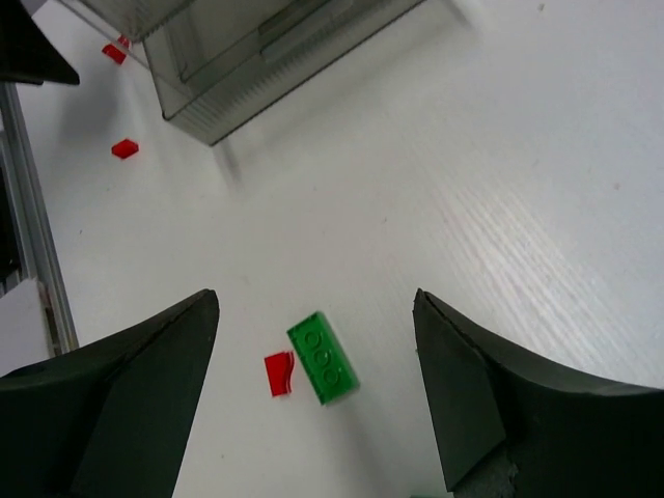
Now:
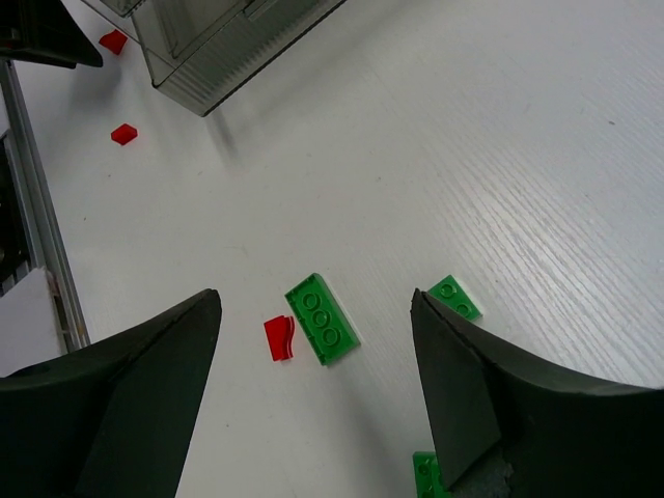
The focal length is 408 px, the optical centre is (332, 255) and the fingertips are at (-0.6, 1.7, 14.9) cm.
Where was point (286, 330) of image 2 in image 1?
[286, 366]
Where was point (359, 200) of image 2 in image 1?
[364, 240]
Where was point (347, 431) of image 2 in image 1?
[343, 470]
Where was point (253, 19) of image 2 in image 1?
[270, 61]
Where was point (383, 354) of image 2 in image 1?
[382, 396]
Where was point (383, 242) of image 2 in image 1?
[386, 284]
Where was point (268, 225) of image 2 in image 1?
[271, 257]
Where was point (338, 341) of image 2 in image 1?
[338, 382]
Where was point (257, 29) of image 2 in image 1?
[273, 69]
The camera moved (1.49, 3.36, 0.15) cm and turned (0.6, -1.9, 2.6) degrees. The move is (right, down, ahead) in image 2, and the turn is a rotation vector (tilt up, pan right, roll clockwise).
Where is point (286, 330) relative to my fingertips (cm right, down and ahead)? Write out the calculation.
Same point in image 1: (286, 366)
Lens distortion: small
Corrected for the turn = (286, 366) rotated by (-0.6, 1.9, -2.6) degrees = (305, 372)
Disparity in y = 372 − 330 = 42 px
Pixels from centre = 372 − 255 = 117 px
Depth = (focal length × move down − pixels from centre × move ahead) ÷ disparity = (408 × 3.36 − 117 × 0.15) ÷ 42 = (1370.88 − 17.55) ÷ 42 = 1353.33 ÷ 42 = 32.2 cm
Right of the camera = (x − centre x) × depth ÷ focal length = (286 − 332) × 32.2 ÷ 408 = -3.6 cm
Down from the camera = (y − centre y) × depth ÷ focal length = (330 − 255) × 32.2 ÷ 408 = 5.9 cm
From the fingertips = (right, down, depth) − fingertips = (-3.6, 5.9, 32.2) − (-0.6, 1.7, 14.9) = (-3.0, 4.2, 17.3) cm
Would the fingertips close on that exact spot? no
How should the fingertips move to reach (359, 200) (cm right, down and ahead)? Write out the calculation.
Same point in image 1: (364, 240)
Lens distortion: small
Corrected for the turn = (364, 240) rotated by (-0.6, 1.9, -2.6) degrees = (377, 242)
Disparity in y = 242 − 200 = 42 px
Pixels from centre = 242 − 255 = -13 px
Depth = (focal length × move down − pixels from centre × move ahead) ÷ disparity = (408 × 3.36 − (-13) × 0.15) ÷ 42 = (1370.88 − (-1.95)) ÷ 42 = 1372.83 ÷ 42 = 32.7 cm
Right of the camera = (x − centre x) × depth ÷ focal length = (359 − 332) × 32.7 ÷ 408 = 2.2 cm
Down from the camera = (y − centre y) × depth ÷ focal length = (200 − 255) × 32.7 ÷ 408 = -4.4 cm
From the fingertips = (right, down, depth) − fingertips = (2.2, -4.4, 32.7) − (-0.6, 1.7, 14.9) = (2.8, -6.1, 17.8) cm
Would the fingertips close on that exact spot? no
